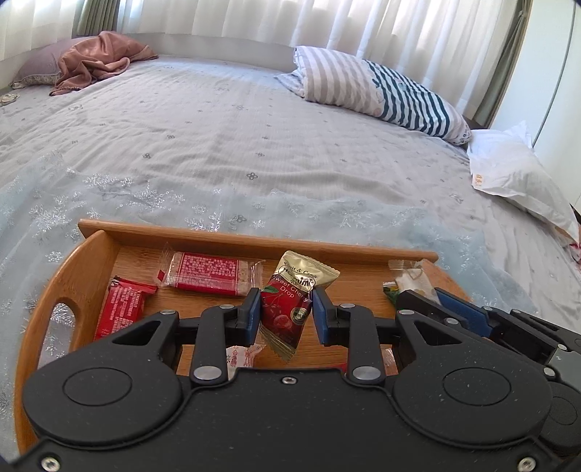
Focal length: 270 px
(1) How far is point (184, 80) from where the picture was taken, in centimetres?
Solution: 73.3
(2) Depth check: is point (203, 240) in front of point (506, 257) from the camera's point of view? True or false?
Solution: true
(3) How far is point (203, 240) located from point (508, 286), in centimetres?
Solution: 38.5
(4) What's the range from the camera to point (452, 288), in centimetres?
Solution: 24.4
